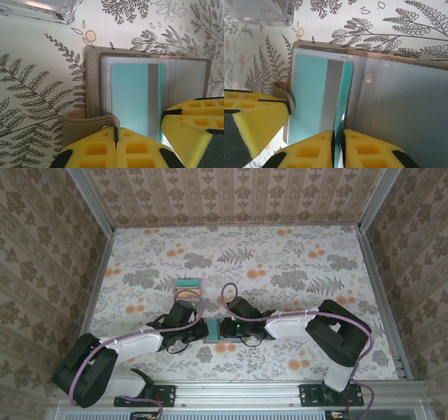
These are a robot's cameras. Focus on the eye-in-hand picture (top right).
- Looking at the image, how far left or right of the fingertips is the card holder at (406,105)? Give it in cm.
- Something like 3 centimeters right.
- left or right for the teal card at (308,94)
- I'm going with left.
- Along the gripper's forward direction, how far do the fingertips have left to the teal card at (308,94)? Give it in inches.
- Roughly 1 inch.
